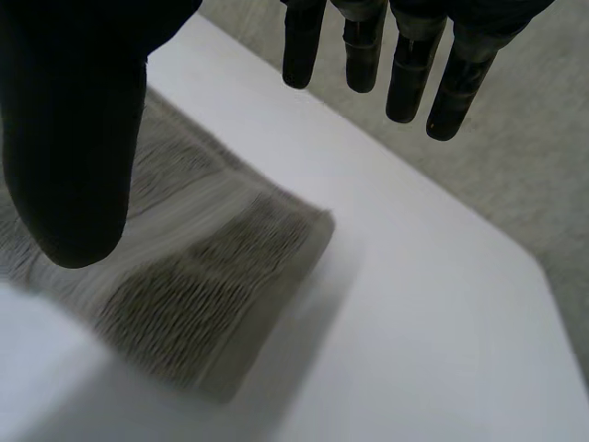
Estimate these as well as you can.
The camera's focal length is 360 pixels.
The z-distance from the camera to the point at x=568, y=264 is 58.3 cm.
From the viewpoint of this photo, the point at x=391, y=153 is 61.9 cm away.
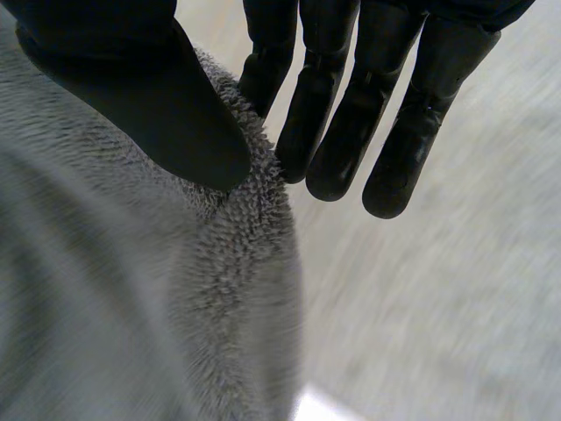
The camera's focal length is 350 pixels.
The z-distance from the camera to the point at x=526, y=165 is 52.8 cm.
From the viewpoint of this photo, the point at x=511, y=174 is 53.3 cm away.
